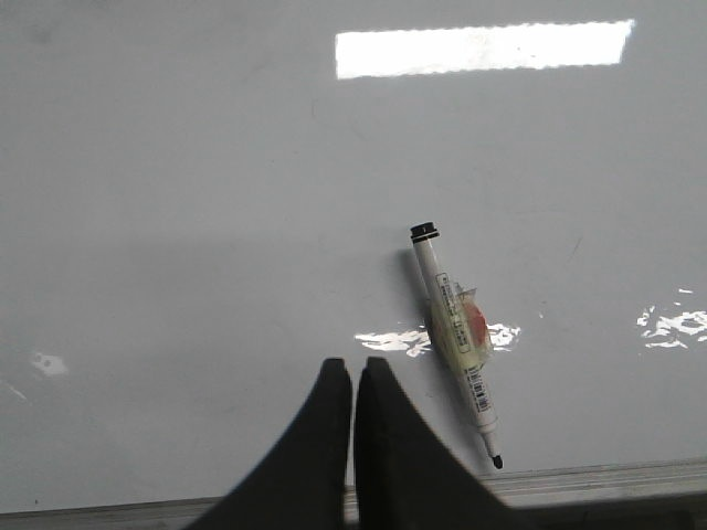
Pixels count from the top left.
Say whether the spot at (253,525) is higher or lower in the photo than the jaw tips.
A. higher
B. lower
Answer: B
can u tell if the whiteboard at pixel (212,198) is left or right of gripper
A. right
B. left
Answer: B
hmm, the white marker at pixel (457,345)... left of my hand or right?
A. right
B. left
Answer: A
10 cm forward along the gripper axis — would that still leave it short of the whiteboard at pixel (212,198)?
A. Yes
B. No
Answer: A
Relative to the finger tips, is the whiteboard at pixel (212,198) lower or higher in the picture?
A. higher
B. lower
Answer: A
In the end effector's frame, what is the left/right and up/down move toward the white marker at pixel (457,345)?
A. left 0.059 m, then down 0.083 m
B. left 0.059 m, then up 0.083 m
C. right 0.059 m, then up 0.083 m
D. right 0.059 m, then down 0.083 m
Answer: D
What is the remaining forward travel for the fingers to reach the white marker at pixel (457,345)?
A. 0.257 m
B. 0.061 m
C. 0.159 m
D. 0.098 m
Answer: C
